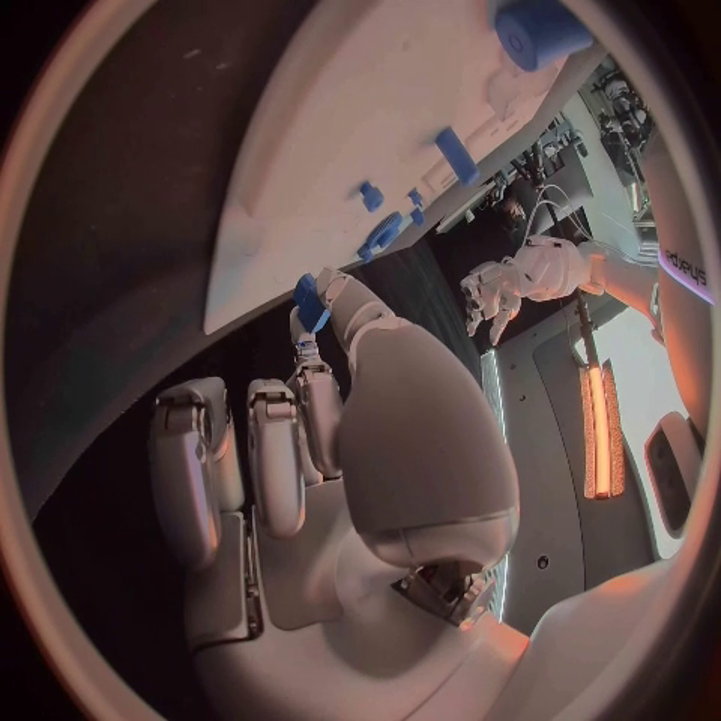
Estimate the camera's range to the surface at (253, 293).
Somewhere near 0.163 m.

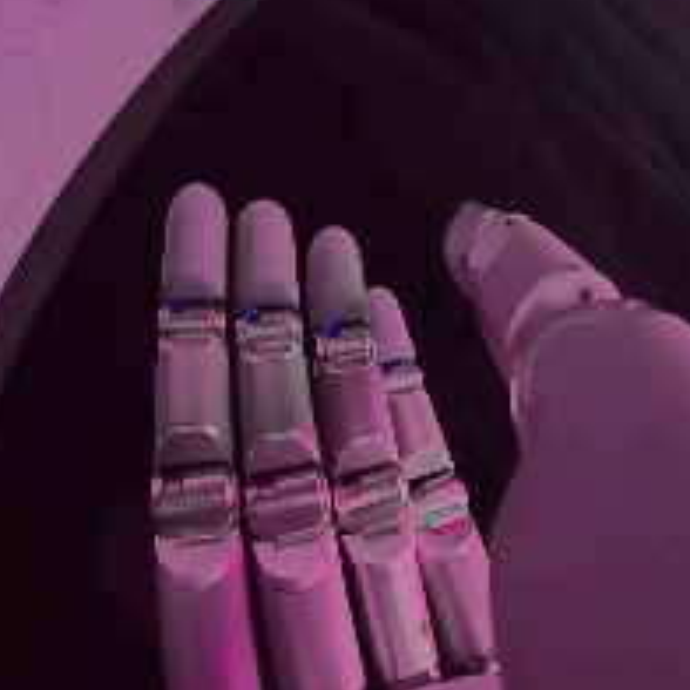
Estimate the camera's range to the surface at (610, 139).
Somewhere near 0.890 m.

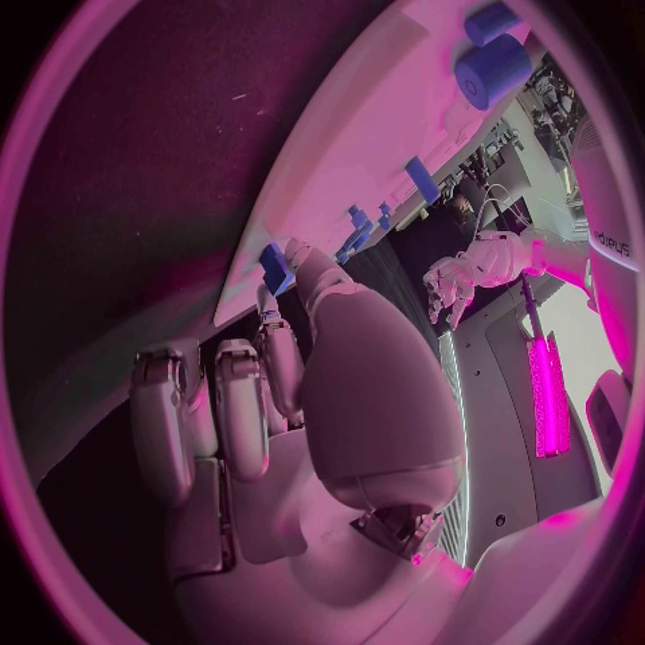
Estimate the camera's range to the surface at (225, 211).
Somewhere near 0.077 m.

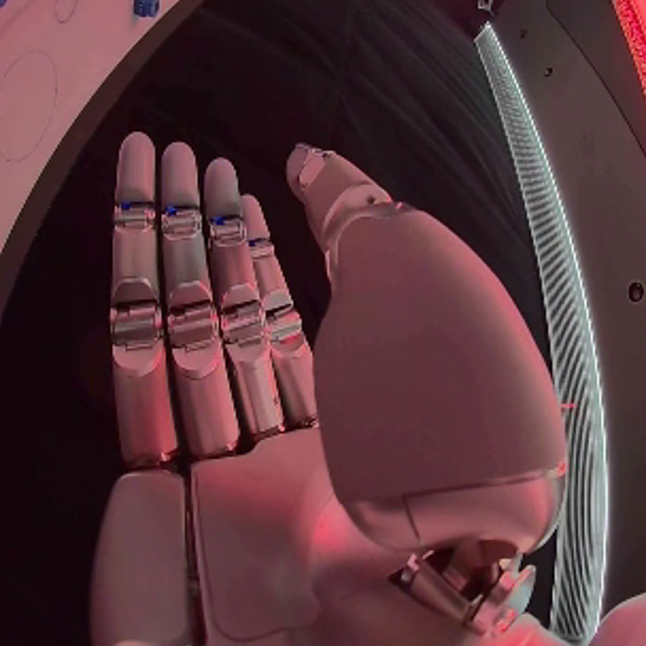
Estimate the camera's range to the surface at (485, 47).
Somewhere near 1.934 m.

